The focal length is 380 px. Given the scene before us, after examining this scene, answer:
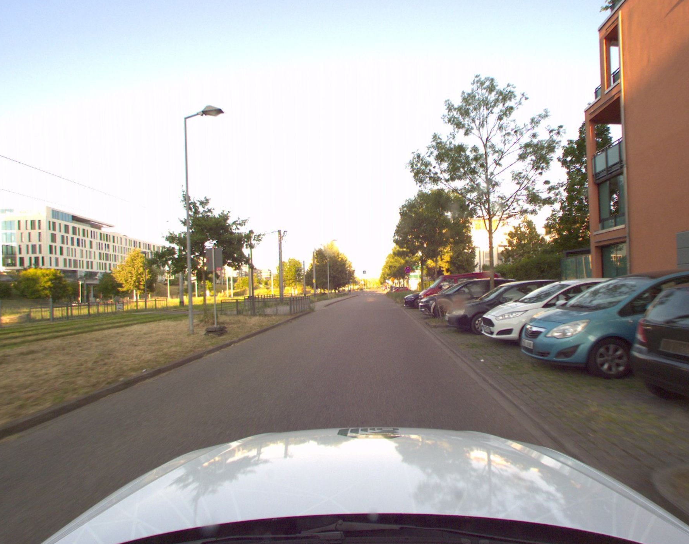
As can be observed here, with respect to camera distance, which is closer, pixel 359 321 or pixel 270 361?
pixel 270 361

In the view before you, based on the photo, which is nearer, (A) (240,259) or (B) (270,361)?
(B) (270,361)

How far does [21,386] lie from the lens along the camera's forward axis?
6142mm

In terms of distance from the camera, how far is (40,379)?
21.5 ft

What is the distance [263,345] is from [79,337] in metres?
6.29

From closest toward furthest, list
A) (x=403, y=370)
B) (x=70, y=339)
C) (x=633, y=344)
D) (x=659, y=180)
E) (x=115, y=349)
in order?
(x=633, y=344)
(x=403, y=370)
(x=115, y=349)
(x=70, y=339)
(x=659, y=180)

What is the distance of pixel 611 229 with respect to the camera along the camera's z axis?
1495cm

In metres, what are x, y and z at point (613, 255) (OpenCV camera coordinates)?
(11.78, -0.70, 15.85)

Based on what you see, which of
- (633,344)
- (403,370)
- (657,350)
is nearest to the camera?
(657,350)

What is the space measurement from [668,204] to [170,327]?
18.2 m

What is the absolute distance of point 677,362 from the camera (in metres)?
3.72

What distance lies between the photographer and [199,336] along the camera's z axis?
37.5ft

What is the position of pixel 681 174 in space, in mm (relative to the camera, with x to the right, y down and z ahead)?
(10673, -3056, 11470)

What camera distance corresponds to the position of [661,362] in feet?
12.7

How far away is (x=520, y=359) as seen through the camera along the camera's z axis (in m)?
6.96

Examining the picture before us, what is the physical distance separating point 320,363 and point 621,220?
1457 centimetres

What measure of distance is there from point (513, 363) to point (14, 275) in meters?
97.7

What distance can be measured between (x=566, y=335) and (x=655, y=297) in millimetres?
1533

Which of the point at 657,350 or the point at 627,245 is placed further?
the point at 627,245

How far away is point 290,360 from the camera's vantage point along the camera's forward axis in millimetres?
7900

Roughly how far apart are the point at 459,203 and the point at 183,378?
39.3 feet

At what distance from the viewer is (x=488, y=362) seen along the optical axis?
6912 millimetres

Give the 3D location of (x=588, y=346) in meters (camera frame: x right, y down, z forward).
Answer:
(3.70, 1.12, 5.48)
